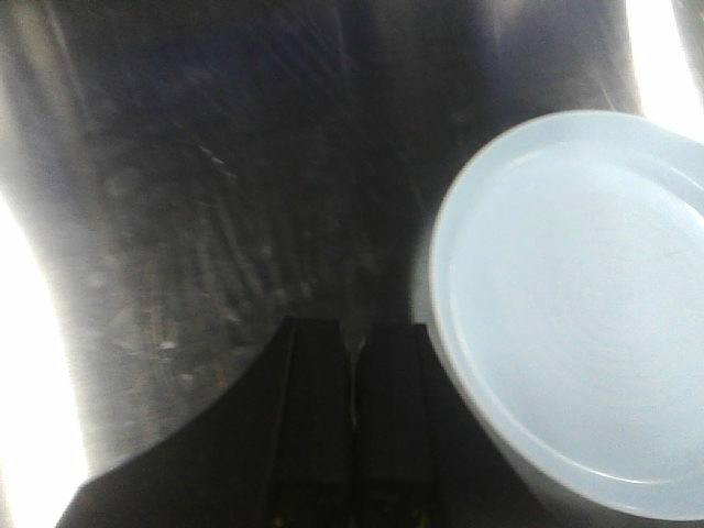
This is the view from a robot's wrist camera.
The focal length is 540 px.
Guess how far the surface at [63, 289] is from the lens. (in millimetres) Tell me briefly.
248 millimetres from the camera.

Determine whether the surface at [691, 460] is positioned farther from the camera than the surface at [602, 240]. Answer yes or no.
no

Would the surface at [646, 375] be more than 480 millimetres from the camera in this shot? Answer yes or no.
no

